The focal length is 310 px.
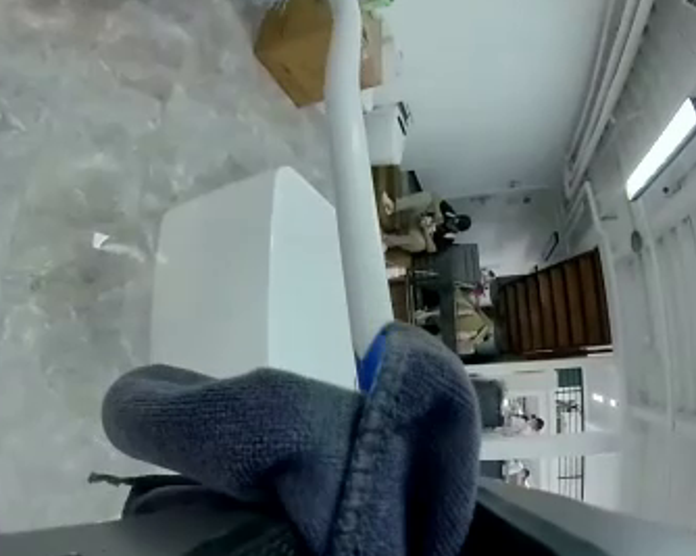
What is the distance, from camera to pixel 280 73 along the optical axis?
6.961 ft

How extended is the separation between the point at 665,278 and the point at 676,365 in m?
0.773

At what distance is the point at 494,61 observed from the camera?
2470mm

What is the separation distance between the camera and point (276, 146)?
6.926 ft

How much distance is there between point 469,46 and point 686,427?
11.930 ft

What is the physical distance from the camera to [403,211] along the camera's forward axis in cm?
373.8

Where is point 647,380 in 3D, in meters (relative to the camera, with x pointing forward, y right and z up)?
(2.079, 2.820, -0.912)

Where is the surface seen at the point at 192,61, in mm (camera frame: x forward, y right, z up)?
(1388, -784, 1063)

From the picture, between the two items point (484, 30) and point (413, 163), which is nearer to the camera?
point (484, 30)

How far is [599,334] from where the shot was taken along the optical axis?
9.273ft

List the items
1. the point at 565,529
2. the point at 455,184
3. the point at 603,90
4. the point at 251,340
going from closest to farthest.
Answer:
the point at 565,529
the point at 251,340
the point at 603,90
the point at 455,184

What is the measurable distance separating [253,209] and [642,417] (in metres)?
3.484

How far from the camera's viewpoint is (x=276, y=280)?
949mm

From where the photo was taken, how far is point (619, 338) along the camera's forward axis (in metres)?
2.362

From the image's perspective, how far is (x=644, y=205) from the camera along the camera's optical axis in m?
2.051

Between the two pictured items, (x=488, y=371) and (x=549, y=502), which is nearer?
(x=549, y=502)

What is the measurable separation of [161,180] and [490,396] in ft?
11.377
